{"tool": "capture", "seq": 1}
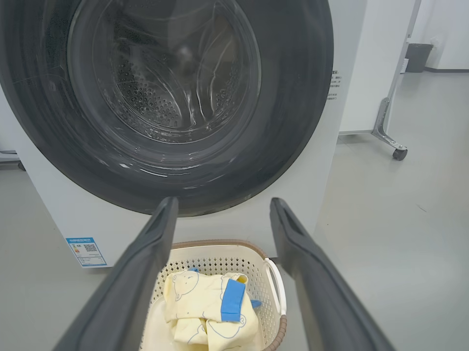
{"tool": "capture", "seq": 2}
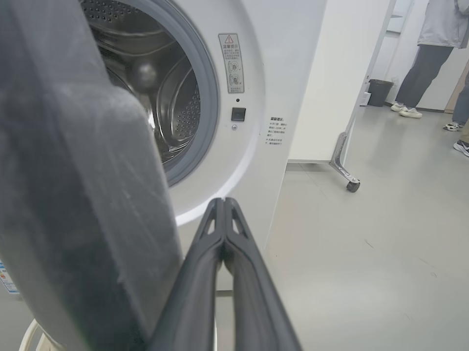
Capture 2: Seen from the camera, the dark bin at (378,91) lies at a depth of 3.215 m.
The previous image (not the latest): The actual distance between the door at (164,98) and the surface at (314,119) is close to 0.261 m.
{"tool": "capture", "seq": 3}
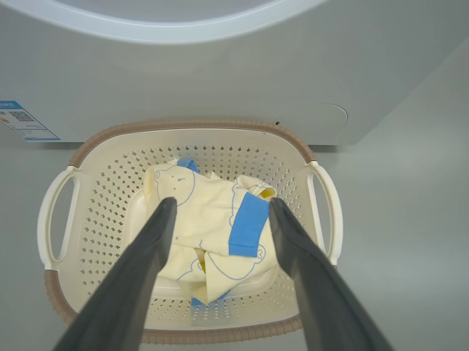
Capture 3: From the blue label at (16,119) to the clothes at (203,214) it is 0.327 m.
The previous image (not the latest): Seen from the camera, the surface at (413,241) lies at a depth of 0.887 m.
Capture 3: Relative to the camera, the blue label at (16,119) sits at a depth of 0.336 m.
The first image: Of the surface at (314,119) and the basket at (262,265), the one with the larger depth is the basket at (262,265).
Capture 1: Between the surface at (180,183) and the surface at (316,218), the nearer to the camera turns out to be the surface at (180,183).
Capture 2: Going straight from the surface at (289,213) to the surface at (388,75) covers 3.333 m.
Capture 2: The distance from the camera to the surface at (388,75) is 3.264 m.
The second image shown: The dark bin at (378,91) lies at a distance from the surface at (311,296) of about 3.398 m.
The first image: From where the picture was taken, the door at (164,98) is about 0.430 m away.
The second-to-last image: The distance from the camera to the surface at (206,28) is 0.304 m.
